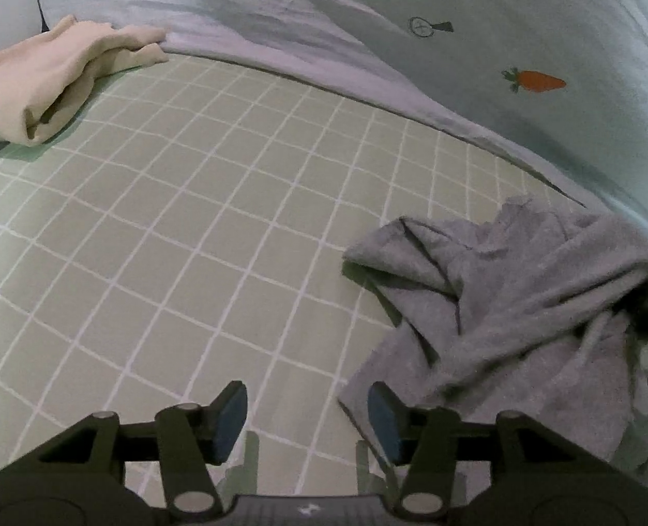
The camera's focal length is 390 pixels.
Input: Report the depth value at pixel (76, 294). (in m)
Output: ~0.210 m
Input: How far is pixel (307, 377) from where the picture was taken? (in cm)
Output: ~22.1 cm
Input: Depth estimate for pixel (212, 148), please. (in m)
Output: ~0.314 m
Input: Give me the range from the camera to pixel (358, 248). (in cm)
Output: ~26.0 cm
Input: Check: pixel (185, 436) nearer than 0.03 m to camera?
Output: No
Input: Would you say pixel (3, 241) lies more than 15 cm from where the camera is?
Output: Yes
